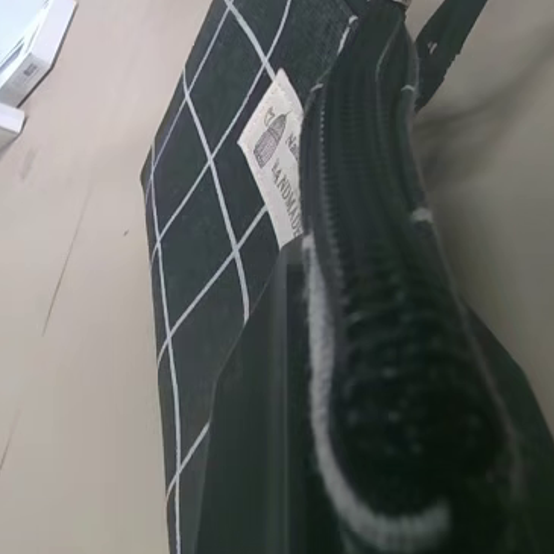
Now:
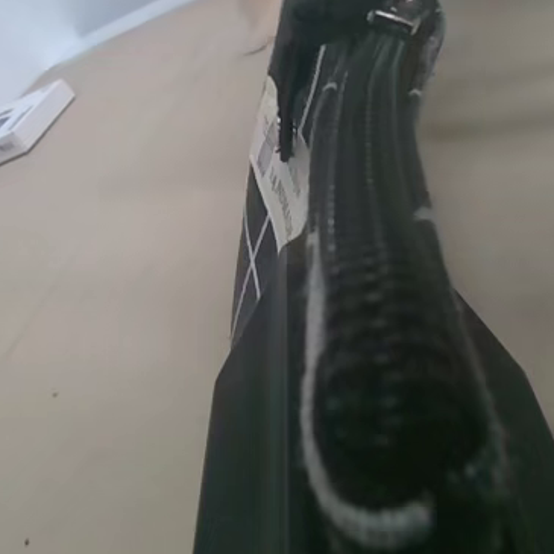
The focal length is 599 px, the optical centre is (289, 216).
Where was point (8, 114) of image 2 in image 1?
[22, 41]
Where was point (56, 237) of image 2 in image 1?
[93, 118]
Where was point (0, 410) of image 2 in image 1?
[84, 268]
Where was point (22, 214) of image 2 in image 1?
[60, 118]
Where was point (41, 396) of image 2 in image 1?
[114, 241]
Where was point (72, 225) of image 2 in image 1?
[103, 102]
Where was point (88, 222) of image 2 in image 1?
[116, 91]
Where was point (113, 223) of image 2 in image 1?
[137, 81]
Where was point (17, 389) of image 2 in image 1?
[93, 246]
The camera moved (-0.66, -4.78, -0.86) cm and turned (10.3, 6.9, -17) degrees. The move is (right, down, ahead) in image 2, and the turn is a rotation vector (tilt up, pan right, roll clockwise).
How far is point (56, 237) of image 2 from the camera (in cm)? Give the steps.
Match in image 1: (93, 118)
Lens distortion: small
With the camera's turn undone = (93, 118) rotated by (-10.3, -6.9, 17) degrees = (39, 158)
Disparity in y = 158 - 237 = -79 px
Pixels from centre = 158 - 216 = -58 px
Depth = (focal length * move down - pixels from centre * move ahead) / disparity = (599 * (-4.78) - (-58) * (-0.86)) / (-79) = (-2863.22 - 49.88) / (-79) = -2913.1 / (-79) = 36.9 cm
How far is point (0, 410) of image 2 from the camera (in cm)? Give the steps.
Match in image 1: (84, 268)
Lens distortion: small
With the camera's turn undone = (84, 268) rotated by (-10.3, -6.9, 17) degrees = (-29, 304)
Disparity in y = 304 - 410 = -106 px
Pixels from centre = 304 - 216 = 88 px
Depth = (focal length * move down - pixels from centre * move ahead) / disparity = (599 * (-4.78) - 88 * (-0.86)) / (-106) = (-2863.22 - (-75.68)) / (-106) = -2787.54 / (-106) = 26.3 cm
